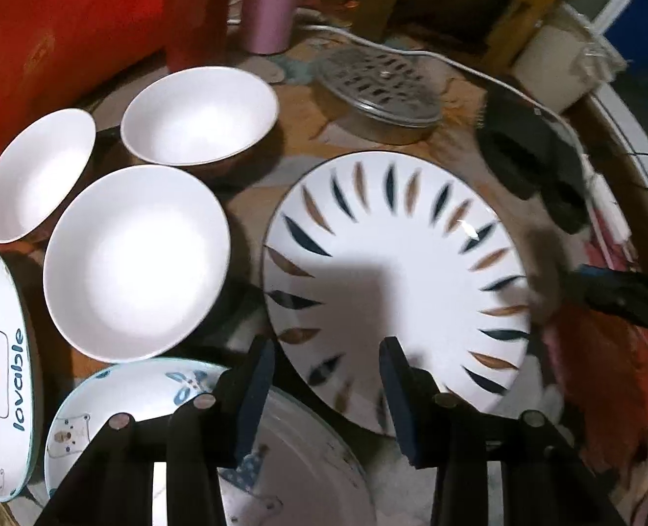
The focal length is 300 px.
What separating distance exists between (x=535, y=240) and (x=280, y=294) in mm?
284

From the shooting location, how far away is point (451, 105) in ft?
1.088

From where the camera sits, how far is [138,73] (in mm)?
236

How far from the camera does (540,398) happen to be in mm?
203

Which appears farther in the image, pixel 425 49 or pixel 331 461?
pixel 425 49

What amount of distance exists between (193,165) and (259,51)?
224 millimetres

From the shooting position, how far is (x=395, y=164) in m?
0.220

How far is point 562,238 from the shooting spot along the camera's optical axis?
295 millimetres

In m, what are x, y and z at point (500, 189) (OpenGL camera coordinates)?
(0.196, 0.083, -0.288)

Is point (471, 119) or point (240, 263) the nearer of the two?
point (240, 263)

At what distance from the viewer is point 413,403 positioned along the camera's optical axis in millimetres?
71

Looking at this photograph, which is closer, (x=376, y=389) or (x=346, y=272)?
(x=376, y=389)

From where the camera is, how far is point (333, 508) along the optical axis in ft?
0.431

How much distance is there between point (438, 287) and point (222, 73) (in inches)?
9.36

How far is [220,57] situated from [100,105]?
0.133 metres

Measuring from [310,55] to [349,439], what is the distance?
15.24 inches

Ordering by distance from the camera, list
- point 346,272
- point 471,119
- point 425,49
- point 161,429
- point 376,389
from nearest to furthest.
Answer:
1. point 161,429
2. point 376,389
3. point 346,272
4. point 471,119
5. point 425,49

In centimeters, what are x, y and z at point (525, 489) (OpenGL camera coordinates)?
(4.1, -4.6, -3.8)

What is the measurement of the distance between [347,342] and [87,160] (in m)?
0.202

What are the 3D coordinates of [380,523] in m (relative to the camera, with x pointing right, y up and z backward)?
(0.037, -0.173, -0.142)

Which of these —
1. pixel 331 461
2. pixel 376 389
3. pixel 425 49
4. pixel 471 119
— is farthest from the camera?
pixel 425 49

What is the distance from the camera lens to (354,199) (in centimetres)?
21.6

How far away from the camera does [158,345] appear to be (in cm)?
11.9
